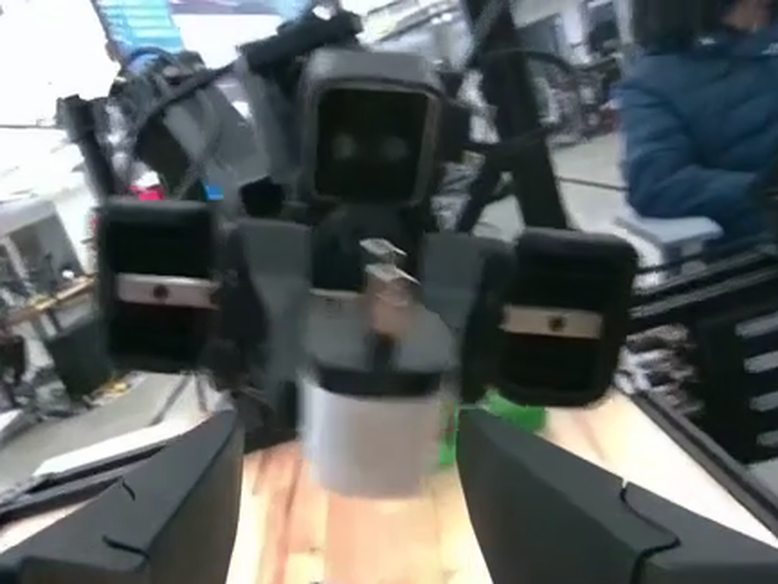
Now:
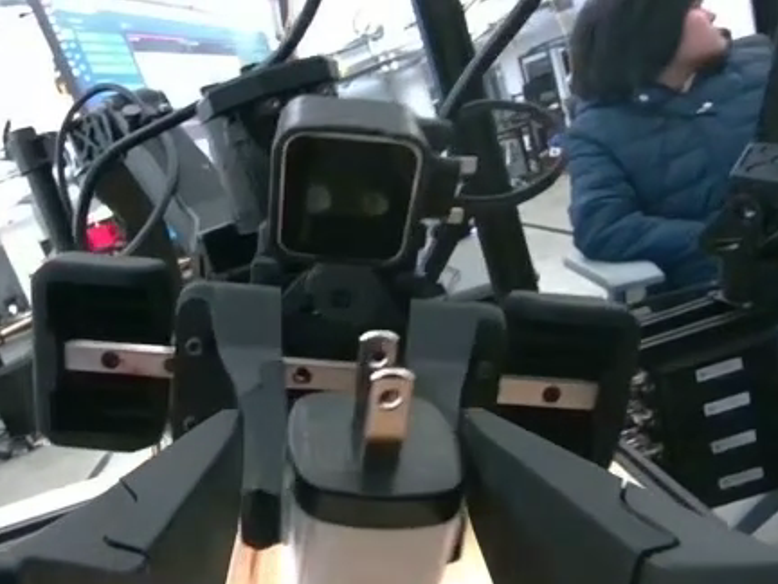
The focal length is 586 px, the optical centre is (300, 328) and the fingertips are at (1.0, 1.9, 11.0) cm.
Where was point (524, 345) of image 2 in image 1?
[533, 277]
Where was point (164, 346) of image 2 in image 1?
[207, 280]
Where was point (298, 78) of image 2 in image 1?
[325, 32]
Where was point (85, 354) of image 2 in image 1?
[138, 287]
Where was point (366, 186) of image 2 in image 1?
[387, 133]
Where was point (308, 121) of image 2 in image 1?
[330, 73]
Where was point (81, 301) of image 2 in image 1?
[135, 241]
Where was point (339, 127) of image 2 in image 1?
[359, 77]
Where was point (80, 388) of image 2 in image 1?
[133, 317]
